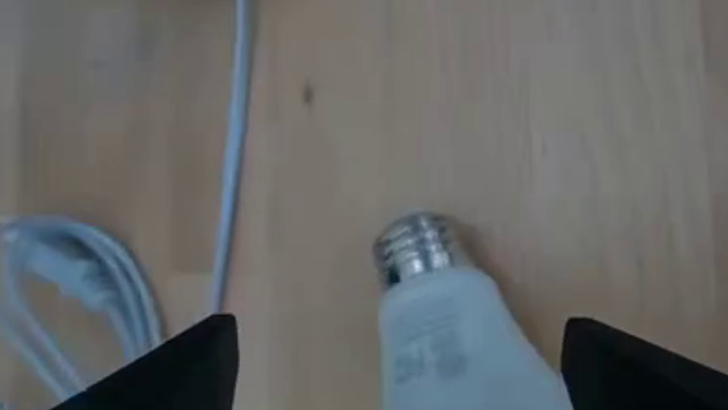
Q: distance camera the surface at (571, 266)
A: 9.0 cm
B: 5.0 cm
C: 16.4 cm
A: C: 16.4 cm
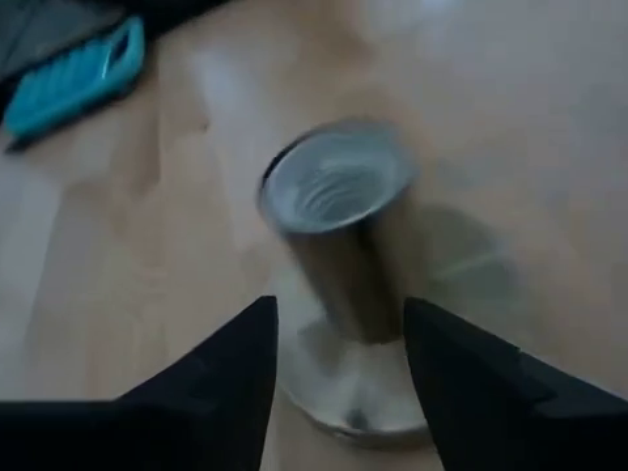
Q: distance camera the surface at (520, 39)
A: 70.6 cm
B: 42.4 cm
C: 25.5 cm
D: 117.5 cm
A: C: 25.5 cm
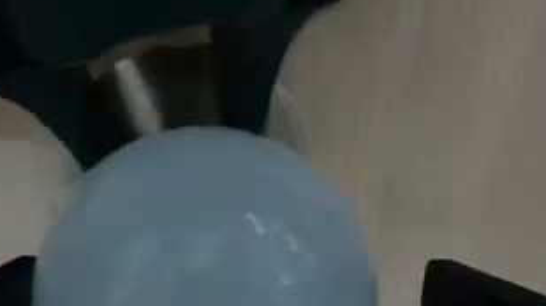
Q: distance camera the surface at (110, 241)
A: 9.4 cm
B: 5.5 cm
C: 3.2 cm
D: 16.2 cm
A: A: 9.4 cm
